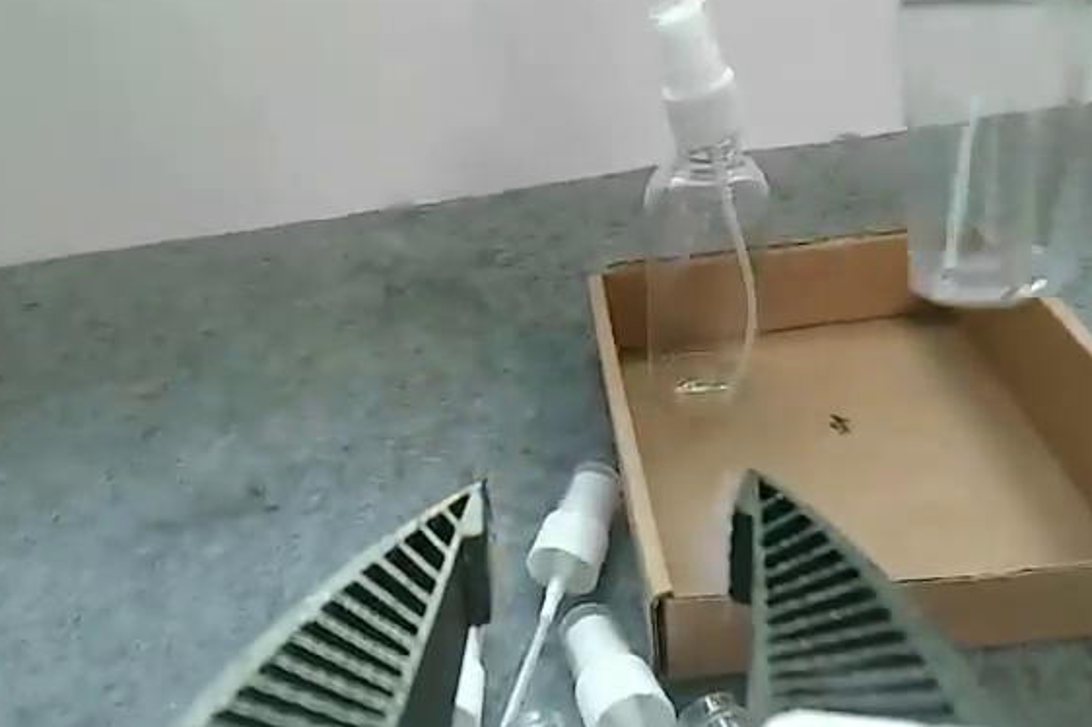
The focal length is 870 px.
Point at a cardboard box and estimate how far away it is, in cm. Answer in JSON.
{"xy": [976, 444], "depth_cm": 30.2}
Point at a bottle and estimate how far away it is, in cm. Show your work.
Position in the image: (704, 201)
Edges: (646, 195), (766, 199)
Size in pixels = sqrt((766 - 646)^2 + (199 - 195)^2) = 120 px
Physical size ≈ 3.9 cm
Distance = focal length * physical size / size in pixels = 870 * 3.9 / 120 = 28.3 cm
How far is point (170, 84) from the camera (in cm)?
42.4
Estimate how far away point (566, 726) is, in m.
0.243
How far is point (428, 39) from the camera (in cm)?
42.3
